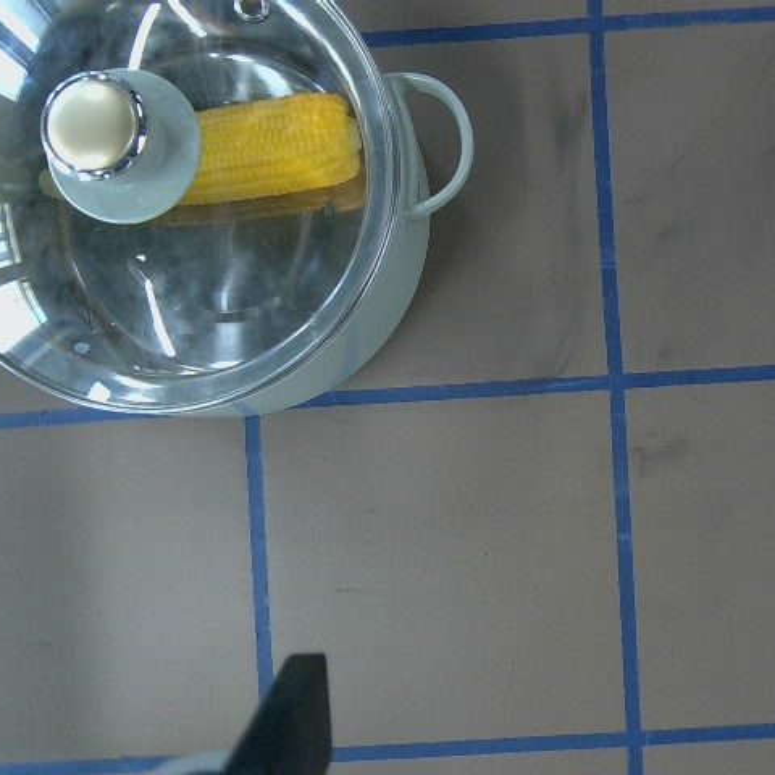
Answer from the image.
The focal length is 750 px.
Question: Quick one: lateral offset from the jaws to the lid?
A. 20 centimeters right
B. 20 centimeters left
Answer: B. 20 centimeters left

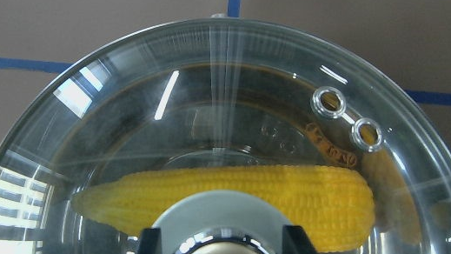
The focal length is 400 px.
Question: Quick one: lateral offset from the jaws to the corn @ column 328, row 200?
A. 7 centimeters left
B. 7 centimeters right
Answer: B. 7 centimeters right

